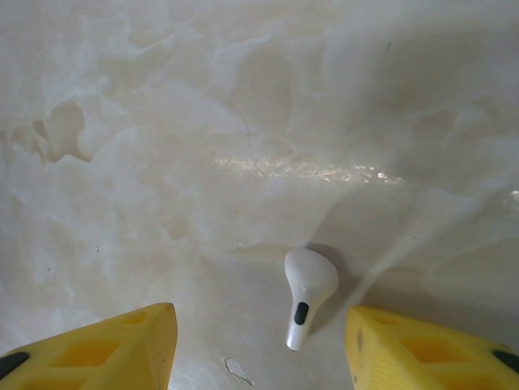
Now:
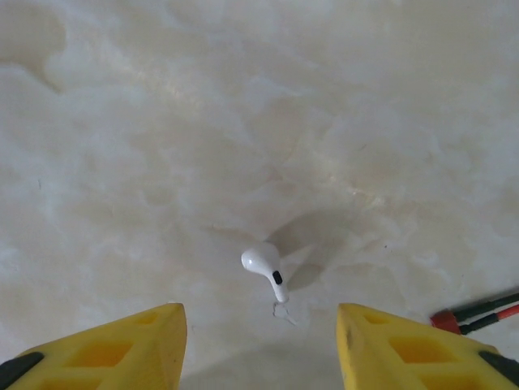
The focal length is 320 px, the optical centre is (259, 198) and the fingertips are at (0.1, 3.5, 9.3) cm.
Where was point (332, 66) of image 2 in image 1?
out of view
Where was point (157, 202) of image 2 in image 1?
[180, 234]
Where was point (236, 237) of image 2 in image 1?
[268, 252]
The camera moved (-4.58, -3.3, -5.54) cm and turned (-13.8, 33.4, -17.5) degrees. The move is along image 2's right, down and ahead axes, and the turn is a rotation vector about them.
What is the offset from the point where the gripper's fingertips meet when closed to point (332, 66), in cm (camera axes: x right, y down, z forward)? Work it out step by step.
Same point in image 1: out of view, so can't triangulate
Estimated depth ≈ 12.6 cm
Right of the camera = (x - centre x) * depth / focal length = (332 - 259) * 12.6 / 320 = 2.9 cm
Down from the camera = (y - centre y) * depth / focal length = (66 - 198) * 12.6 / 320 = -5.2 cm
Offset = (right, down, depth) - fingertips = (2.9, -5.2, 12.6) - (0.1, 3.5, 9.3) = (2.8, -8.7, 3.3) cm
Would the fingertips close on that exact spot? no
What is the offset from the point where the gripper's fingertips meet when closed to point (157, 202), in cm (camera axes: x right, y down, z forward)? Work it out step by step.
Same point in image 1: (180, 234)
Lens distortion: small
Corrected for the turn = (180, 234) rotated by (13.8, -33.4, 17.5) degrees = (-86, 78)
Disparity in x = -86 - 157 = -243 px
Pixels from centre = -86 - 259 = -345 px
Depth = (focal length * move right - pixels from centre * move ahead) / disparity = (320 * (-4.58) - (-345) * (-5.54)) / (-243) = (-1465.6 - 1911.3) / (-243) = -3376.9 / (-243) = 13.9 cm
Right of the camera = (x - centre x) * depth / focal length = (157 - 259) * 13.9 / 320 = -4.4 cm
Down from the camera = (y - centre y) * depth / focal length = (202 - 198) * 13.9 / 320 = 0.2 cm
Offset = (right, down, depth) - fingertips = (-4.4, 0.2, 13.9) - (0.1, 3.5, 9.3) = (-4.5, -3.3, 4.6) cm
Would the fingertips close on that exact spot? no
